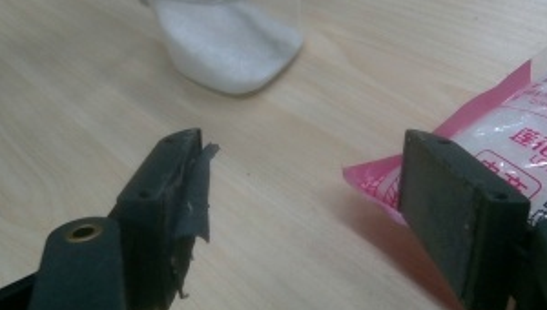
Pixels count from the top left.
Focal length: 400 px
Question: From this vantage point, how far off is the surface at (546, 135)?
A. 142 mm B. 30 mm C. 66 mm
Answer: A

Question: Tell me if the surface at (144, 66) is nearer to the camera than 200 mm.
A. Yes B. No
Answer: B

Question: Give me the depth of the surface at (518, 292).
A. 213 mm B. 124 mm C. 72 mm D. 42 mm
Answer: C

Question: please estimate depth for the surface at (445, 62)
A. 69 mm B. 236 mm C. 436 mm D. 128 mm
Answer: B

Question: Given 100 mm, is the surface at (117, 86) nearer the camera than that?
A. No B. Yes
Answer: A

Question: What's the camera's distance to the surface at (196, 95)?
A. 466 mm B. 239 mm
Answer: B

Question: How much is the distance from the surface at (196, 95) to the surface at (117, 86)?
A. 110 mm B. 28 mm C. 56 mm D. 14 mm
Answer: C

Question: How far is the surface at (53, 309) from the surface at (518, 292)?
A. 13 mm B. 75 mm C. 41 mm D. 23 mm
Answer: B

